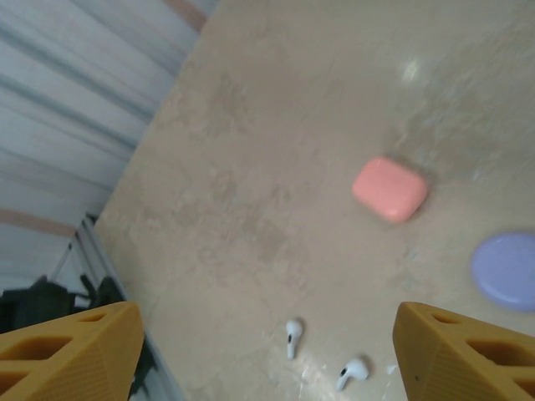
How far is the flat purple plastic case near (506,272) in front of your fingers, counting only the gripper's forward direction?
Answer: 9.7 cm
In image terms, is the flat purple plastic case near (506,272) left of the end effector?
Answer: no
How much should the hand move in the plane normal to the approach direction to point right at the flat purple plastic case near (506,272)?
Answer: right: 15.1 cm, then down: 6.3 cm
